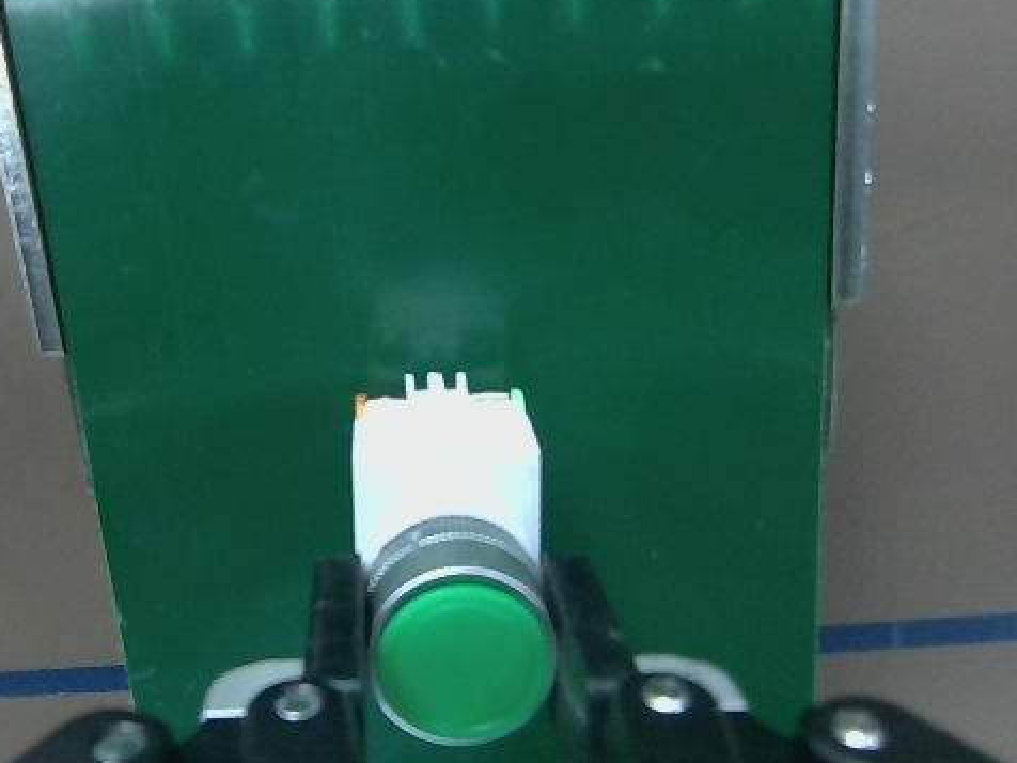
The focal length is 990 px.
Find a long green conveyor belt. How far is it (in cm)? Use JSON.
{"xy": [498, 139], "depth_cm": 18.3}
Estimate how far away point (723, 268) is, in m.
0.187
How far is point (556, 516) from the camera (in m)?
0.203
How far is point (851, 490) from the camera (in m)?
0.275
